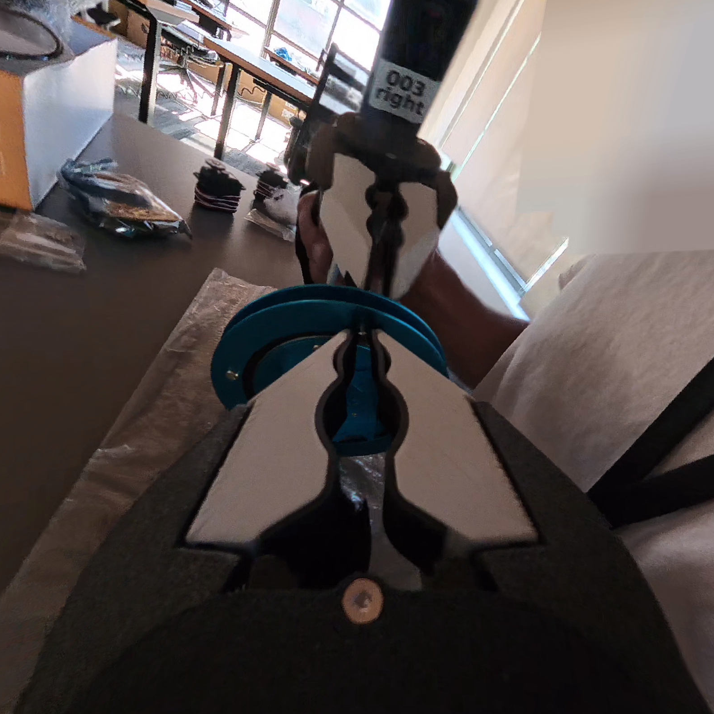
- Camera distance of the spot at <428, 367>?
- approx. 108mm
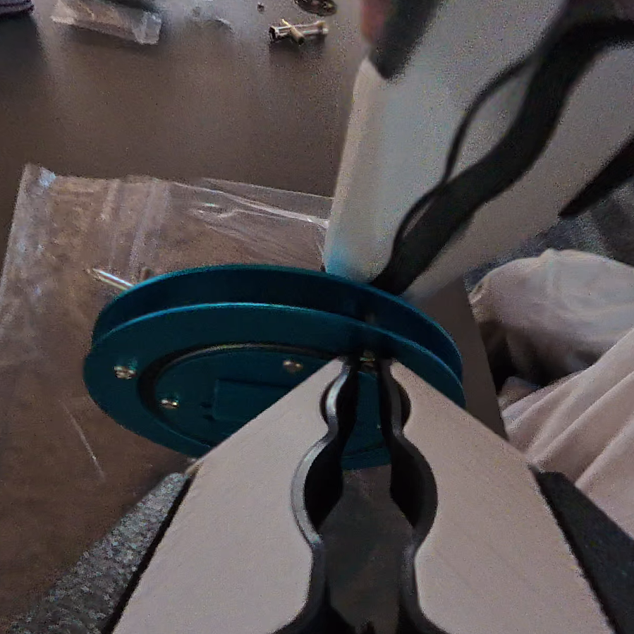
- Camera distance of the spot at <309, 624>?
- approx. 64mm
